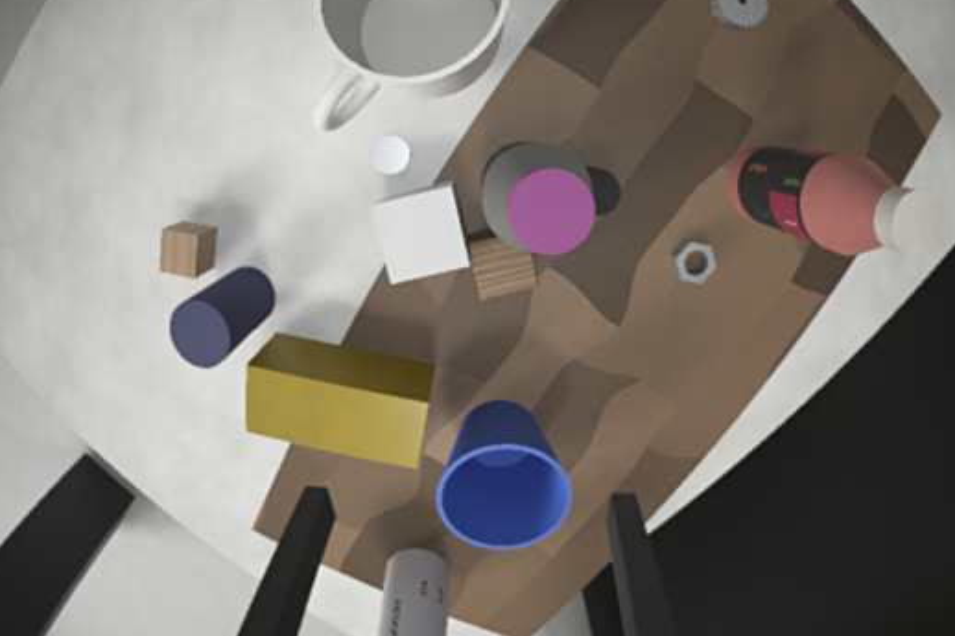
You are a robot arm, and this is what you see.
Would a move to the left bring the gripper in line with the block at (x=338, y=399)? Yes or no?
=> yes
Give me the in-plane correction for aiming the gripper at the bottle at (x=539, y=198). Use centimeters. Spell it out.
=> two centimetres to the right, four centimetres up
Does the hand's line of travel pass the cap at (x=603, y=190) at a distance of 3.5 centimetres or less? Yes or no?
=> no
Which is closer to your fingertips, the cube at (x=500, y=266) or the coin at (x=389, y=153)?
=> the cube
